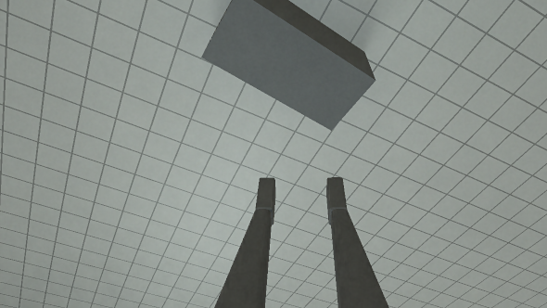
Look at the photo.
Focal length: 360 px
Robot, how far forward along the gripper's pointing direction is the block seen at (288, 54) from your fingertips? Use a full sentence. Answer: Counting only the direction the gripper points, the block seen at (288, 54) is ahead of the jaw tips by 4.5 centimeters.
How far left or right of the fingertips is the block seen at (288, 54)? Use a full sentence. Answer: Seen from the wrist camera, the block seen at (288, 54) is offset from the fingertips by 0.6 centimeters to the left.
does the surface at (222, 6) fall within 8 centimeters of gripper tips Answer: nope
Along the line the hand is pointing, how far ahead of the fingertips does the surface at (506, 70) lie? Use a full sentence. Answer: Only counting the approach direction, the surface at (506, 70) is forward of the fingertip plane by 7.9 centimeters.
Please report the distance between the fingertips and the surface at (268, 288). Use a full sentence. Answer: Measured from the fingertips, the surface at (268, 288) is 22.0 centimeters away.
